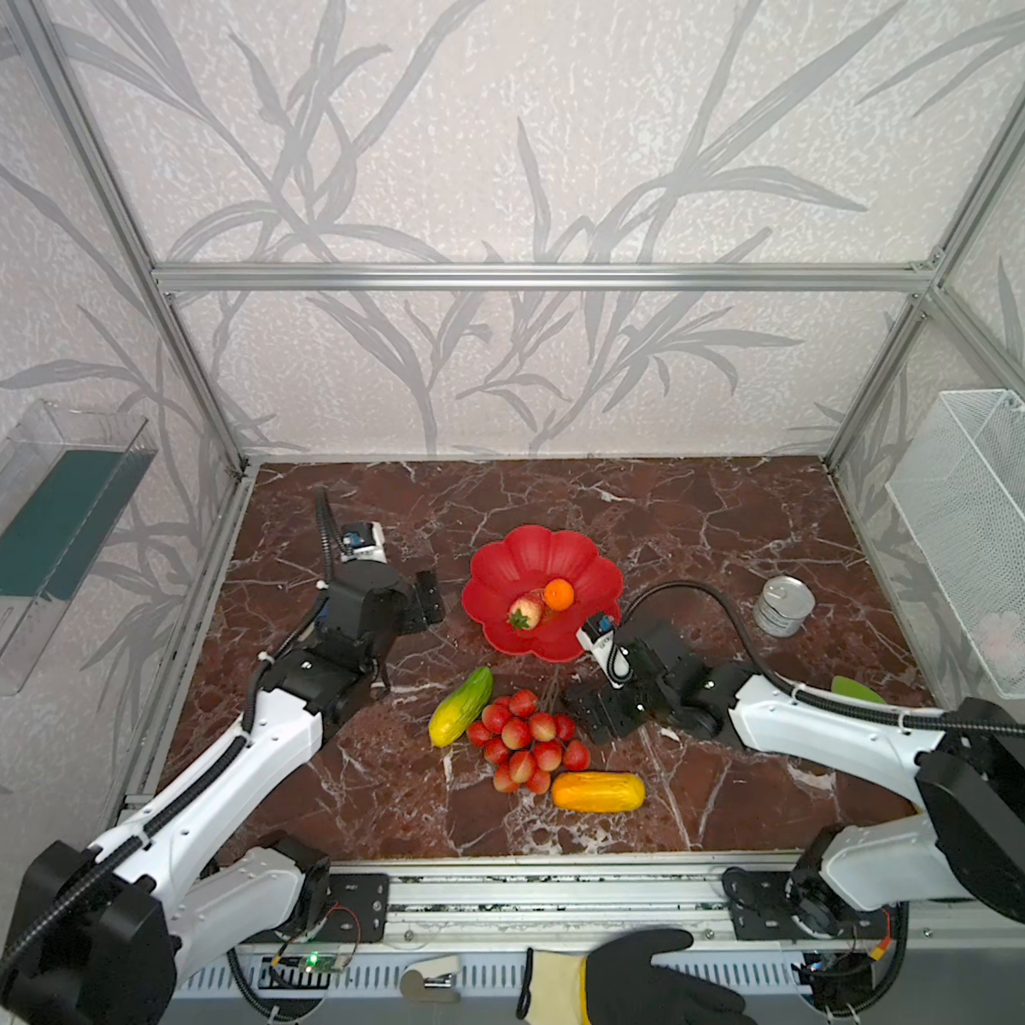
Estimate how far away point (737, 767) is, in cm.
86.7
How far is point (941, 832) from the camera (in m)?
0.458
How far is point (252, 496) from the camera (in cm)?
118.6
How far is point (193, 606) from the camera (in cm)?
107.8
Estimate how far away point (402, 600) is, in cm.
73.4
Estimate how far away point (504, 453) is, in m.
1.278
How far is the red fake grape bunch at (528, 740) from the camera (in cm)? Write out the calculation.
Edge pixels: (506, 695), (551, 785)
Physical size ≈ 12.9 cm
Size in the image = √((551 − 506)² + (785 − 695)²) = 101 px
Focal length ≈ 630 px
Distance = focal length × physical size / size in the image = 630 × 12.9 / 101 = 80.5 cm
